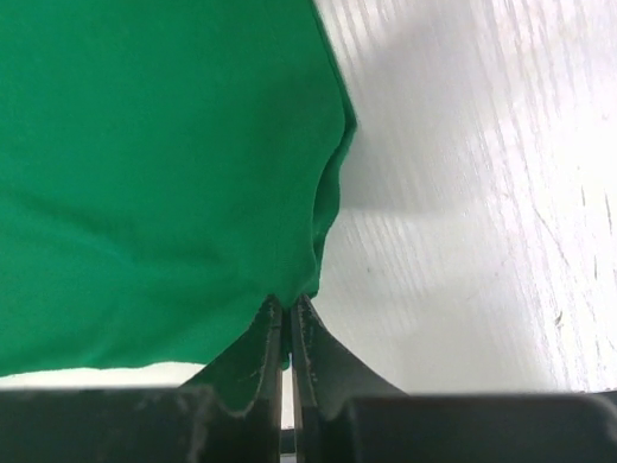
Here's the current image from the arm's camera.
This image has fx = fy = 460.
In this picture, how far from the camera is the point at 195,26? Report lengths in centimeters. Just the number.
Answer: 15.6
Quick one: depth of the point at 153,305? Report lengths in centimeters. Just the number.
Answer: 21.3
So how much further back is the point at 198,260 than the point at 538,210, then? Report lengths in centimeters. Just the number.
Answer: 3.3
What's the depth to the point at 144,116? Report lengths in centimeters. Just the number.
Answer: 17.5
